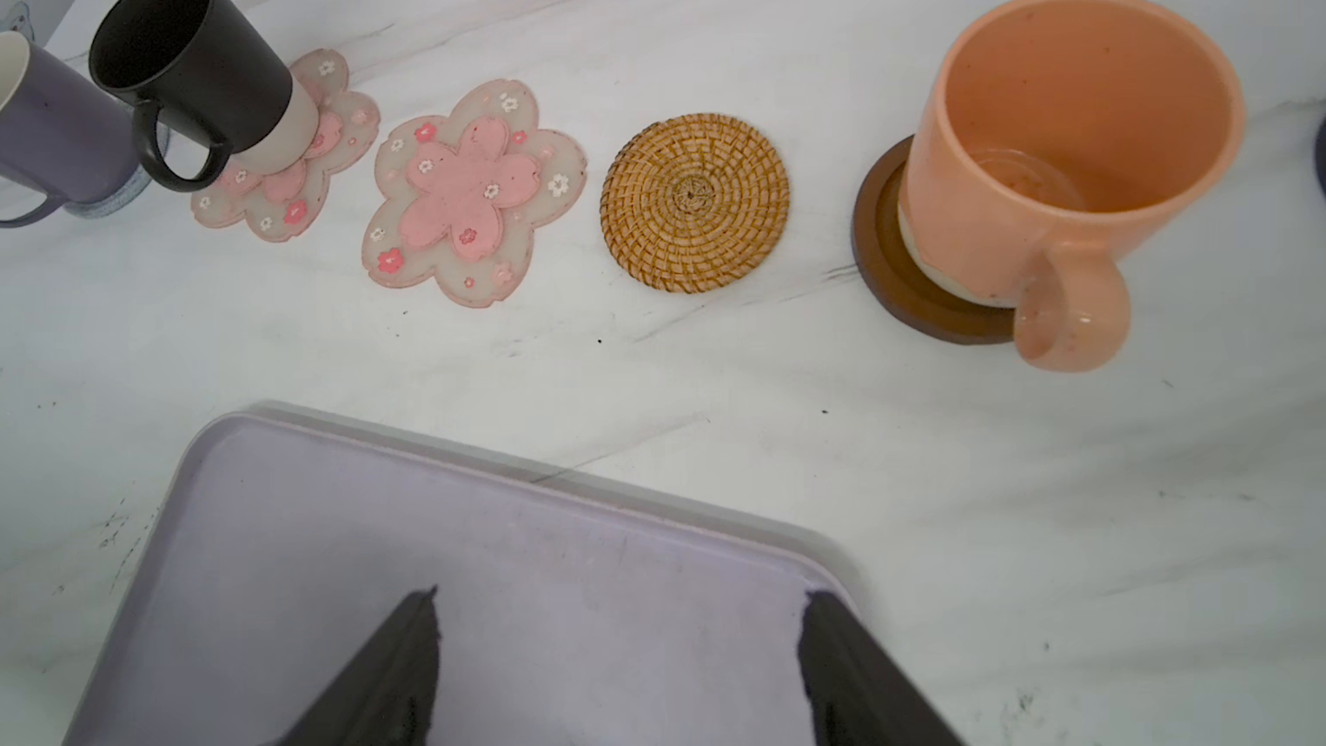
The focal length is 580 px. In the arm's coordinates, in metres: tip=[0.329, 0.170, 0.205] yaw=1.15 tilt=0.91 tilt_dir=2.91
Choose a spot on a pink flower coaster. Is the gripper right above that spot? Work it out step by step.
Pink flower coaster: pixel (477, 175)
Where the gripper would land: (717, 603)
Offset right in the picture ≈ -0.138 m
Offset up in the picture ≈ 0.233 m
Picture right, in the arm's axes = (cos(yaw), sin(yaw)) = (cos(1.15), sin(1.15)) = (0.408, 0.913)
Picture up, in the arm's axes = (-sin(yaw), cos(yaw)) = (-0.913, 0.408)
Move = offset right × picture right + offset up × picture up = -0.138 × (0.408, 0.913) + 0.233 × (-0.913, 0.408) = (-0.269, -0.031) m
New position = tip + move = (0.329, 0.170) + (-0.269, -0.031) = (0.060, 0.139) m
Length of the move = √((-0.269)² + (-0.031)²) = 0.271 m
Lined up (within 0.02 m)? 0.271 ≥ 0.02, so no
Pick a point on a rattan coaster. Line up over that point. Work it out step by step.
Rattan coaster: pixel (698, 178)
Where the gripper would land: (717, 603)
Offset right in the picture ≈ 0.004 m
Offset up in the picture ≈ 0.207 m
Picture right, in the arm's axes = (cos(yaw), sin(yaw)) = (cos(1.15), sin(1.15)) = (0.408, 0.913)
Picture up, in the arm's axes = (-sin(yaw), cos(yaw)) = (-0.913, 0.408)
Move = offset right × picture right + offset up × picture up = 0.004 × (0.408, 0.913) + 0.207 × (-0.913, 0.408) = (-0.187, 0.088) m
New position = tip + move = (0.329, 0.170) + (-0.187, 0.088) = (0.142, 0.258) m
Length of the move = √((-0.187)² + 0.088²) = 0.207 m
Lined up before moving (within 0.02 m)? 0.207 ≥ 0.02, so no
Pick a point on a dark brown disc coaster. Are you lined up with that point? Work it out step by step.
Dark brown disc coaster: pixel (935, 312)
Where the gripper would land: (717, 603)
Offset right in the picture ≈ 0.111 m
Offset up in the picture ≈ 0.117 m
Picture right, in the arm's axes = (cos(yaw), sin(yaw)) = (cos(1.15), sin(1.15)) = (0.408, 0.913)
Picture up, in the arm's axes = (-sin(yaw), cos(yaw)) = (-0.913, 0.408)
Move = offset right × picture right + offset up × picture up = 0.111 × (0.408, 0.913) + 0.117 × (-0.913, 0.408) = (-0.062, 0.149) m
New position = tip + move = (0.329, 0.170) + (-0.062, 0.149) = (0.267, 0.319) m
Length of the move = √((-0.062)² + 0.149²) = 0.161 m
Lined up (within 0.02 m)? 0.161 ≥ 0.02, so no
